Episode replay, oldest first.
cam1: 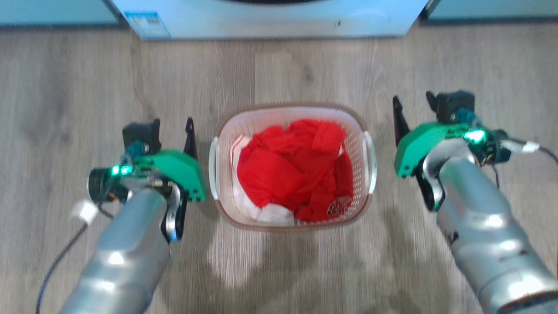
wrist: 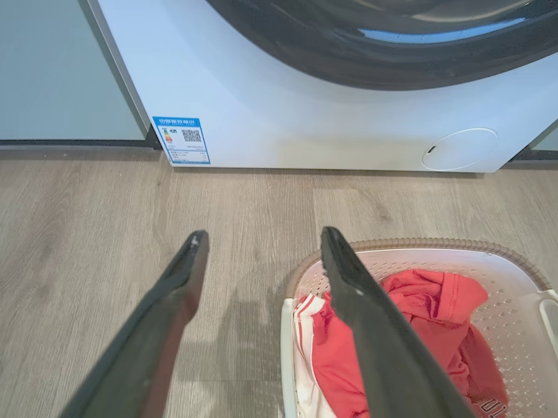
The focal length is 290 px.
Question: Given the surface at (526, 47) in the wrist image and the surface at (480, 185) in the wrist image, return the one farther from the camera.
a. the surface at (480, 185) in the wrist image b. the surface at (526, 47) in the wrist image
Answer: a

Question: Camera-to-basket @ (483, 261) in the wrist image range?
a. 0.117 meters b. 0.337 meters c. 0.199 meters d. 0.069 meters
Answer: b

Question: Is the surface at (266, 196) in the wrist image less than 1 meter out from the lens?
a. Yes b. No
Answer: a

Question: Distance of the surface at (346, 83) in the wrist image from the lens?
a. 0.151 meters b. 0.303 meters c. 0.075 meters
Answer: b

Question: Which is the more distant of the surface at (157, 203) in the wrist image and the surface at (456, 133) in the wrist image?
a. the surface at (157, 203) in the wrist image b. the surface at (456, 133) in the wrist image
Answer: a

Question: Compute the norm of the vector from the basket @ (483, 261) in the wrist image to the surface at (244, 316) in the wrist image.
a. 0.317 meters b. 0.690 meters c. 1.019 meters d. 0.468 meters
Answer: a

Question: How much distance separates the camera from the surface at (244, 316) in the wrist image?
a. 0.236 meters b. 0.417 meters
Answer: b

